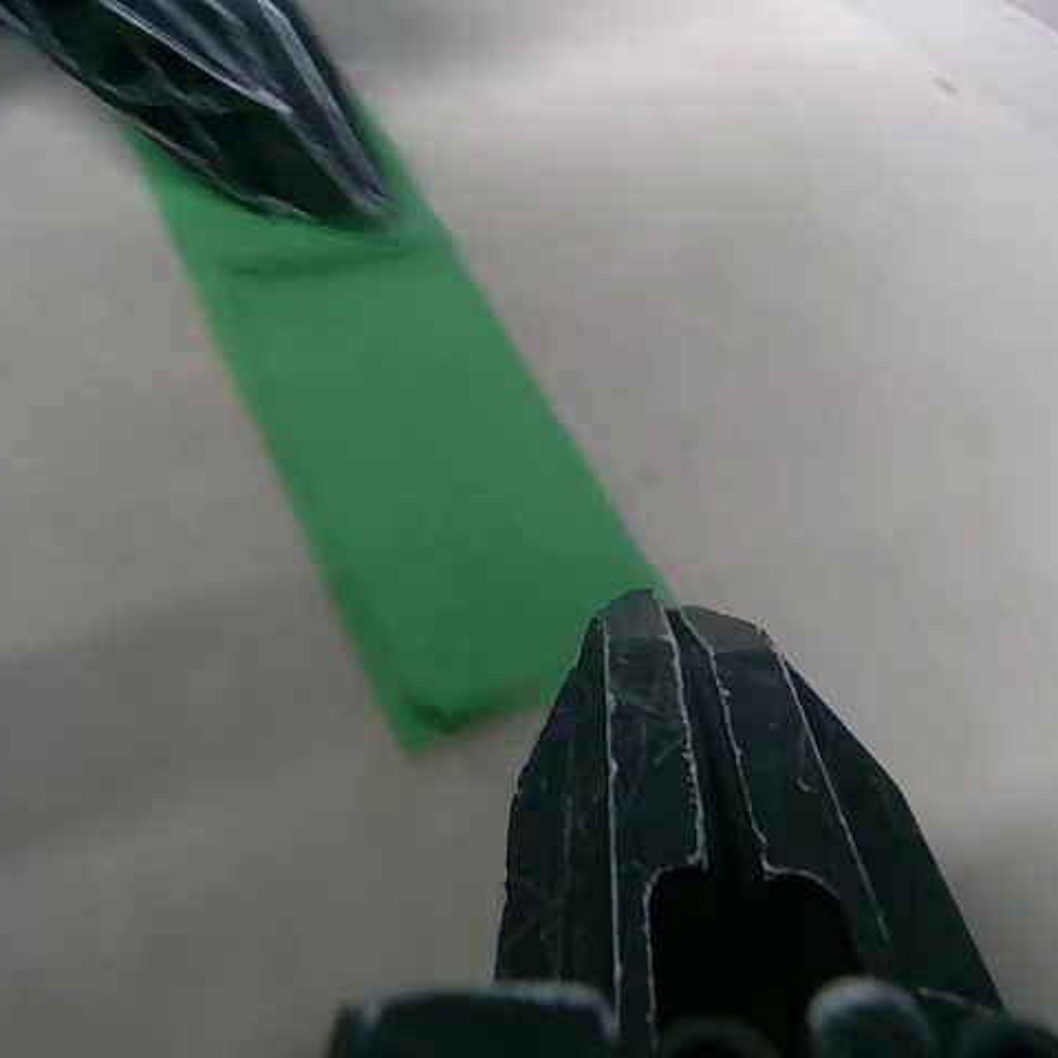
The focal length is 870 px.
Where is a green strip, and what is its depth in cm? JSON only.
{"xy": [470, 545], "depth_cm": 10.2}
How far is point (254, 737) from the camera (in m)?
0.088
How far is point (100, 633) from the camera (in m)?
0.091
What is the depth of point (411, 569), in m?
0.099
